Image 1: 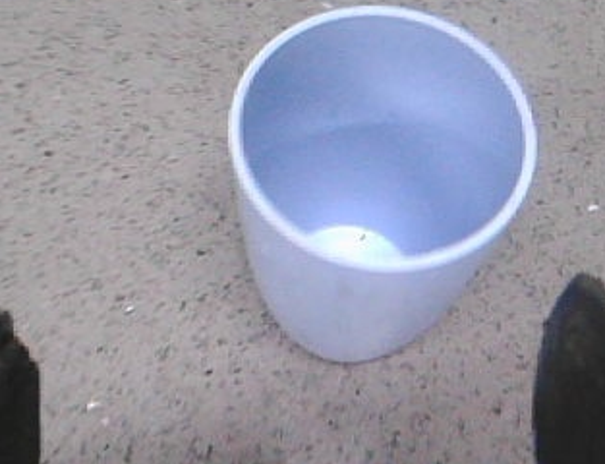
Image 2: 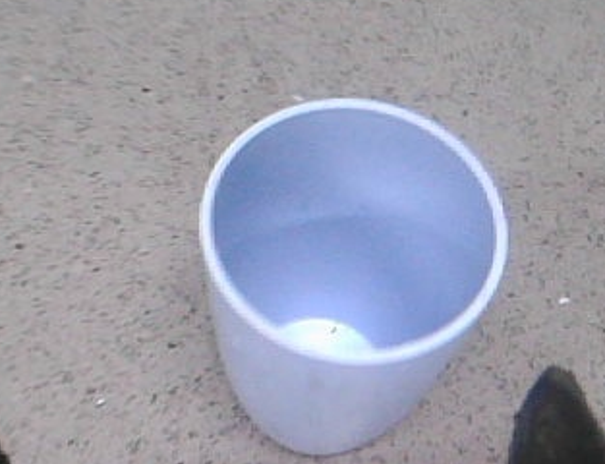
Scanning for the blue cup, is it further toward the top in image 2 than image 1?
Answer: no
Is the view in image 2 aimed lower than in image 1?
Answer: no
